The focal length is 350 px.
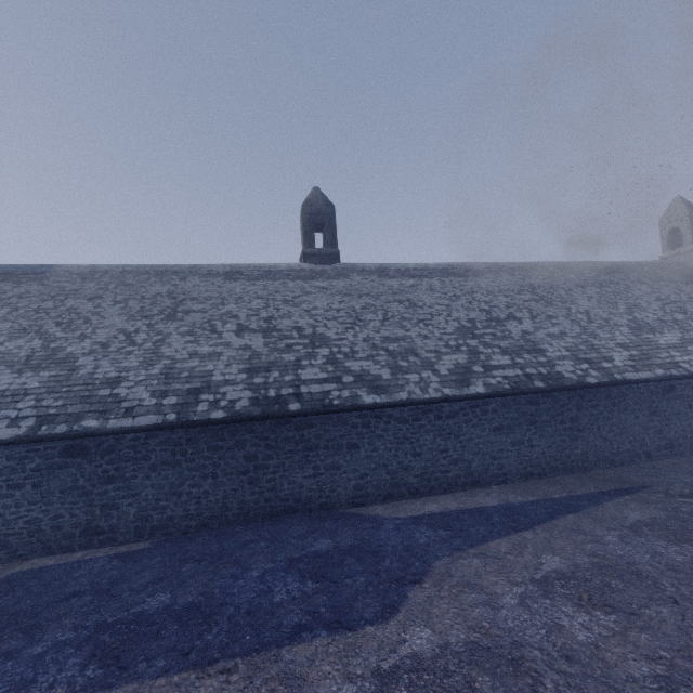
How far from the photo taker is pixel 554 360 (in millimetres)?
12422

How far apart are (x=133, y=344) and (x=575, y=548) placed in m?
12.8

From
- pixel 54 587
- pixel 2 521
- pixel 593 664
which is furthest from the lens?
pixel 2 521

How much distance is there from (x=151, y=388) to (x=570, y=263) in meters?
21.5

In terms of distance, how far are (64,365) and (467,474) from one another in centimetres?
1241

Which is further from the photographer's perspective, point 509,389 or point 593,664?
point 509,389

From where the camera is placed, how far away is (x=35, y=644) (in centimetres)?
544

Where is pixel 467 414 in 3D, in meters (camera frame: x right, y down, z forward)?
(3.75, 2.10, 10.77)

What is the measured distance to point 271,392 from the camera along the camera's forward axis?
394 inches

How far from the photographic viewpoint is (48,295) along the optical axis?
505 inches

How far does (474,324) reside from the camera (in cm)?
1392

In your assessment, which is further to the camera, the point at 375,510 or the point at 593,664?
the point at 375,510

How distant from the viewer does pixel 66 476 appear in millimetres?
8469

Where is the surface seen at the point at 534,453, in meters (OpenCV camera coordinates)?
(6.04, 3.43, 11.15)

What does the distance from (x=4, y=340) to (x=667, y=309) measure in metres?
26.2

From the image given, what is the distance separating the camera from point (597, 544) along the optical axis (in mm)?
7148

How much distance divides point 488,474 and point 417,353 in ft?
14.5

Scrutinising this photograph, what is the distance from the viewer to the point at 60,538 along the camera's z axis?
8352 mm

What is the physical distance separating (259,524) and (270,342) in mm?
5520

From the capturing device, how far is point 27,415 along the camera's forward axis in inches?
342

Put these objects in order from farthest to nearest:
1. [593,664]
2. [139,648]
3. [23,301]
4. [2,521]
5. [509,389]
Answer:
[23,301], [509,389], [2,521], [139,648], [593,664]

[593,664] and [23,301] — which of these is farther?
[23,301]

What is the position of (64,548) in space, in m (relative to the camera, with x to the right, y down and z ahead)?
(-6.80, 4.87, 8.35)
